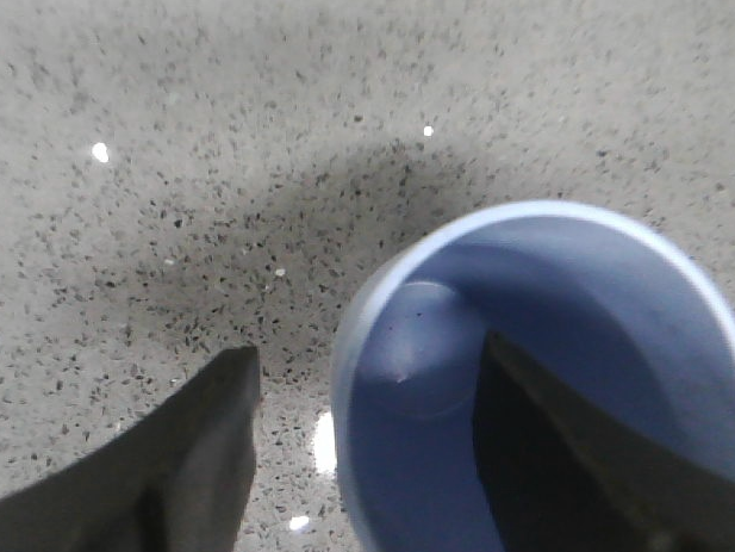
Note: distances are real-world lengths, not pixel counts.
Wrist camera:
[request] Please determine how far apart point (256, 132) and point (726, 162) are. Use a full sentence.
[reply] In the real scene, point (256, 132) and point (726, 162) are separated by 0.177 m, point to point.
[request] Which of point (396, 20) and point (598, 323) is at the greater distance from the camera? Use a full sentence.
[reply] Looking at point (396, 20) and point (598, 323), the one further back is point (396, 20).
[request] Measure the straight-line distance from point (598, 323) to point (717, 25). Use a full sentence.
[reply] The distance separating point (598, 323) and point (717, 25) is roughly 0.159 m.
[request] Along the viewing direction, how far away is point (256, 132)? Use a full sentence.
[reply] By my estimate, point (256, 132) is 0.201 m from the camera.
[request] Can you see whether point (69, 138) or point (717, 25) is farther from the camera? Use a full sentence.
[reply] When point (69, 138) and point (717, 25) are compared by camera distance, the farther is point (717, 25).
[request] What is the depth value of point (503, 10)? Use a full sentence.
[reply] Point (503, 10) lies at roughly 0.214 m from the camera.
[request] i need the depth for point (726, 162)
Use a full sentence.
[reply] In camera coordinates, point (726, 162) has a depth of 0.224 m.
